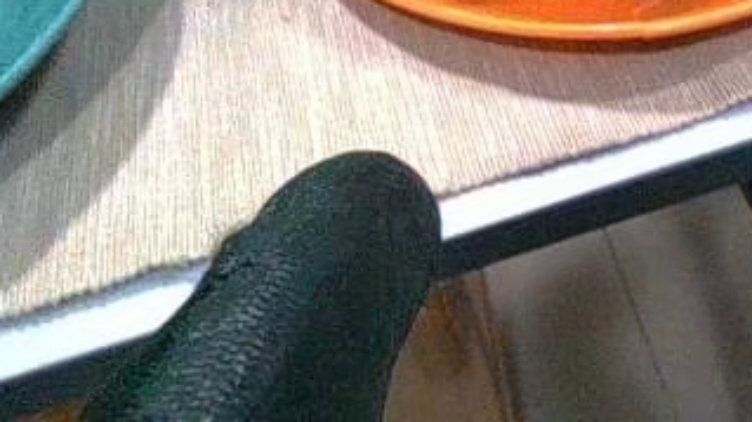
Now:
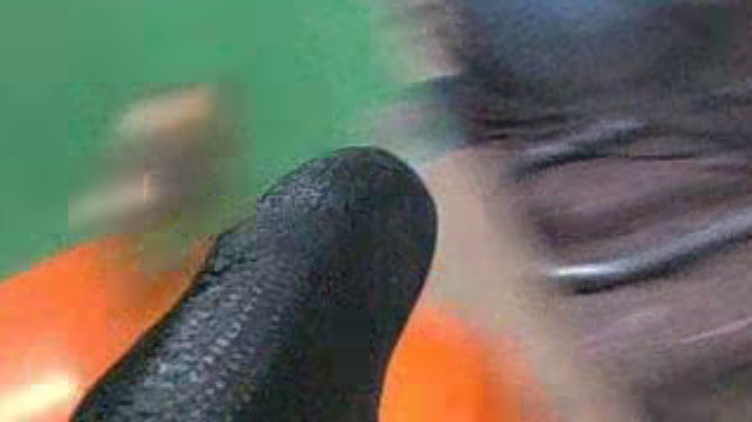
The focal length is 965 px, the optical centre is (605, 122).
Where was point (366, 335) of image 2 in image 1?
on the gripper
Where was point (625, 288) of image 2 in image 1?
out of view
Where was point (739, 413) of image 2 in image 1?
out of view
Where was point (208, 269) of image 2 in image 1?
on the gripper
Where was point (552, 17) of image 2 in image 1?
out of view
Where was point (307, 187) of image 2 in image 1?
on the gripper
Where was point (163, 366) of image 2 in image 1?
on the gripper
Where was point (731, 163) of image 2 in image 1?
out of view
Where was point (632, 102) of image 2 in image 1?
out of view
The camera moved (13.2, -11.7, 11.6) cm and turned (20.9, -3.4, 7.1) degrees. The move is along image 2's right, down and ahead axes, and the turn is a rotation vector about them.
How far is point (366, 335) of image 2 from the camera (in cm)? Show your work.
In image 1: it moves with the camera, so can't triangulate
Depth by eye ≈ 8.1 cm
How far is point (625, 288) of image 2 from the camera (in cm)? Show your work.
In image 1: out of view, so can't triangulate
Depth by eye ≈ 72.6 cm
